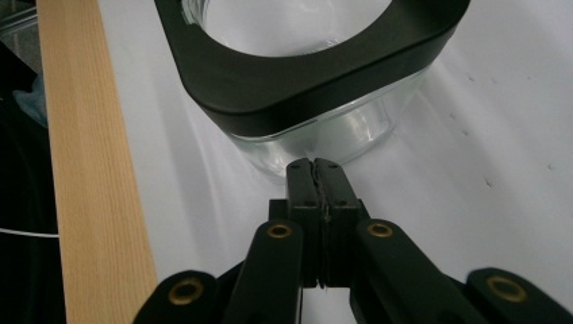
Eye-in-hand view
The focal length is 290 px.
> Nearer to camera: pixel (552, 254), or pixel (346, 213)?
pixel (346, 213)
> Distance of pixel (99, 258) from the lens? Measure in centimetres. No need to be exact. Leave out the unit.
15
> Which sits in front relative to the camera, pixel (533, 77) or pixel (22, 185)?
pixel (533, 77)
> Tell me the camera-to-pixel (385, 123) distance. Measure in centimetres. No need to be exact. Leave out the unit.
15
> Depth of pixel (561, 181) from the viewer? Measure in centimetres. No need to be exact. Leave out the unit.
13
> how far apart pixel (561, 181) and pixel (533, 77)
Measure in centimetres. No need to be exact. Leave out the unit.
5
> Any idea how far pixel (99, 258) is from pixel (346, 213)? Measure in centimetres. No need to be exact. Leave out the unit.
14
